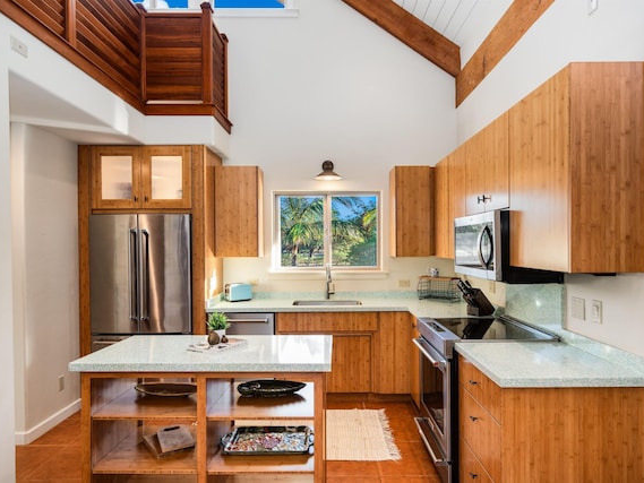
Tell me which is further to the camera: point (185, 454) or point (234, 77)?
point (234, 77)

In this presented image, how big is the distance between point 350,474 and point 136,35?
3.82 m

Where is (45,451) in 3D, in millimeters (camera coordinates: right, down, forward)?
(-1963, 1497, 3258)

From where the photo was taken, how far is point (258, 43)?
4.68 meters

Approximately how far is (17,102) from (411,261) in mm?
3545

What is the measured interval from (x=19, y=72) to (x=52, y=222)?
165 centimetres

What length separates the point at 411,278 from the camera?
471cm

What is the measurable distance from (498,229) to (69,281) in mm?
3512

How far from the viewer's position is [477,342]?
258 cm

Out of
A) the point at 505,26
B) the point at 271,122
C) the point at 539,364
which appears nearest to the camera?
the point at 539,364

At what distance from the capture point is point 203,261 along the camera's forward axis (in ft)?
13.2

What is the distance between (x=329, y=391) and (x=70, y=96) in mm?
3081

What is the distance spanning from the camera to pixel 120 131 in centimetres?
359

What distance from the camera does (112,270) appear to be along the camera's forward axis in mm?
4030

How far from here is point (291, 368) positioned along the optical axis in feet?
7.09

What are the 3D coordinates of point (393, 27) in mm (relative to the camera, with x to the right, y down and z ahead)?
(716, -2145, 4545)

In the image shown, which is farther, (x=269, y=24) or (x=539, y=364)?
(x=269, y=24)

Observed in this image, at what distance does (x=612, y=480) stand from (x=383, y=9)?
14.0 feet

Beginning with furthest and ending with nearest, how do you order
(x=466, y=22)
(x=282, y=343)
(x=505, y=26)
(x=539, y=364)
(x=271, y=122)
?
(x=271, y=122), (x=466, y=22), (x=505, y=26), (x=282, y=343), (x=539, y=364)

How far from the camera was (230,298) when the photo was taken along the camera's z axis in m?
4.37

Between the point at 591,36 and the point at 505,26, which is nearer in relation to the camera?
the point at 591,36

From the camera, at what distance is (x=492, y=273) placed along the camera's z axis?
2.49 m

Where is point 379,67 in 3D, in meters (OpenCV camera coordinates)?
(0.60, -1.80, 4.68)
